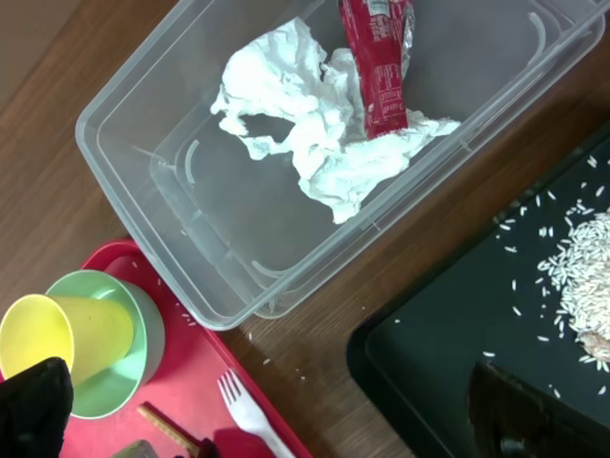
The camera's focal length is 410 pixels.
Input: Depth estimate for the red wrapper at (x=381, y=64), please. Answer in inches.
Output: 11.5 in.
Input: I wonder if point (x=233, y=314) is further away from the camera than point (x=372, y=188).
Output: No.
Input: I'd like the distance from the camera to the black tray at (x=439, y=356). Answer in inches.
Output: 11.8 in.
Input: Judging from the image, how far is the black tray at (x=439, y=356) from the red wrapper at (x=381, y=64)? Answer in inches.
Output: 8.3 in.
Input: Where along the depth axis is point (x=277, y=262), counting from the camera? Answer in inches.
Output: 13.1 in.
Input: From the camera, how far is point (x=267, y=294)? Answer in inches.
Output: 9.0 in.
